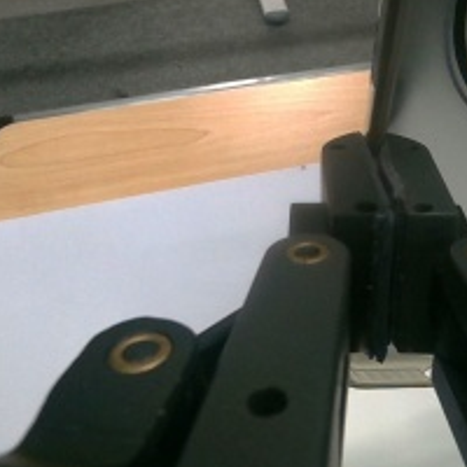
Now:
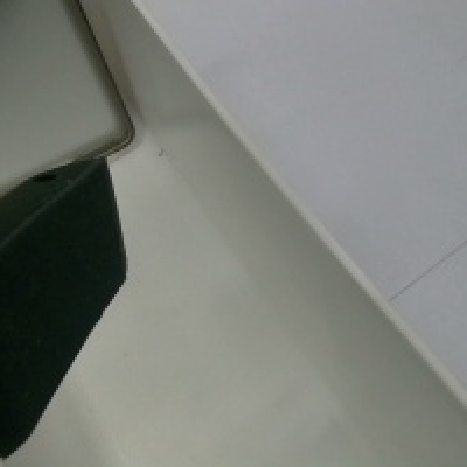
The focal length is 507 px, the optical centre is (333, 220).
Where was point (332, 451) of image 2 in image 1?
out of view
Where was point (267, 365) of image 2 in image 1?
out of view
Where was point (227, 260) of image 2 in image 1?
out of view
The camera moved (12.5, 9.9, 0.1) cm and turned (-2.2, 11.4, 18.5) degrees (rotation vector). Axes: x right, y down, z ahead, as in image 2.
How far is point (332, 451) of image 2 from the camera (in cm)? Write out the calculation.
Match in image 1: out of view, so can't triangulate
Estimated depth ≈ 19.7 cm
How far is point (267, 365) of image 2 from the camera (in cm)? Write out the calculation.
Match in image 1: out of view, so can't triangulate
Estimated depth ≈ 21.2 cm
